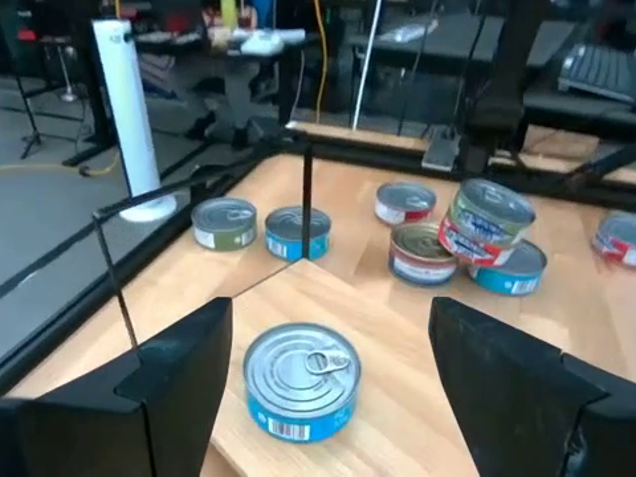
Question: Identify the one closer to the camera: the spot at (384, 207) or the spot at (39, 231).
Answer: spot at (384, 207)

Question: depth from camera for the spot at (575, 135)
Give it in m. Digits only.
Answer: 0.961

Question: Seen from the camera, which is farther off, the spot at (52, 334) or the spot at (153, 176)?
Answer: spot at (153, 176)

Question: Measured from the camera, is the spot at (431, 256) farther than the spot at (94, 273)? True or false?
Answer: False.

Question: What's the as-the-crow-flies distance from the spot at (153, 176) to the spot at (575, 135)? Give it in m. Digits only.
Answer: 1.966

